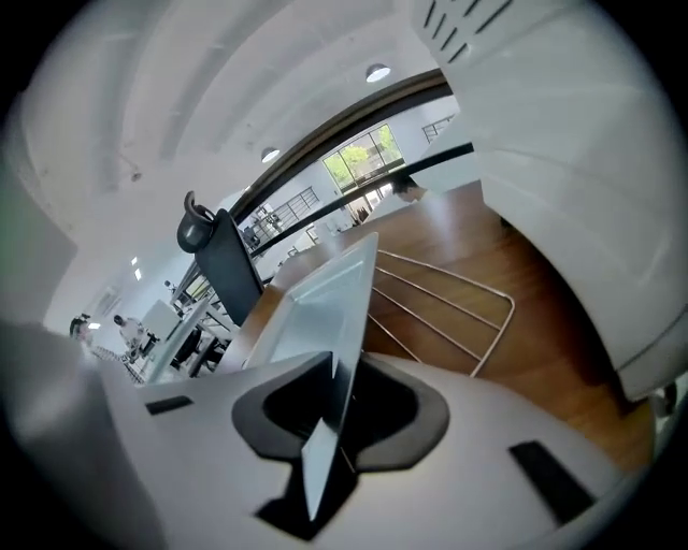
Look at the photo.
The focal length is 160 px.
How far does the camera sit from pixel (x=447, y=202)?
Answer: 10.5 inches
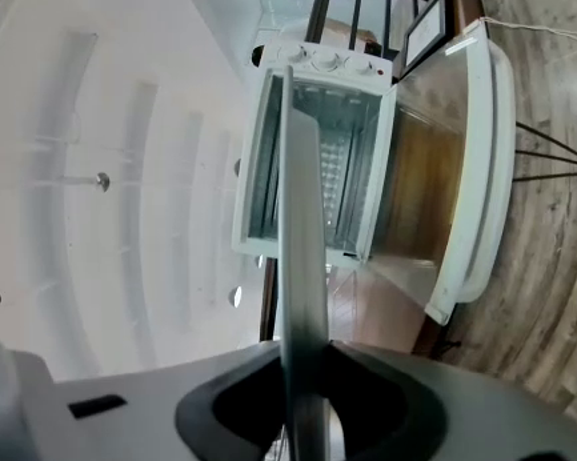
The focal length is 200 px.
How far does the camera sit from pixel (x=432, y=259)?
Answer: 7.4 inches
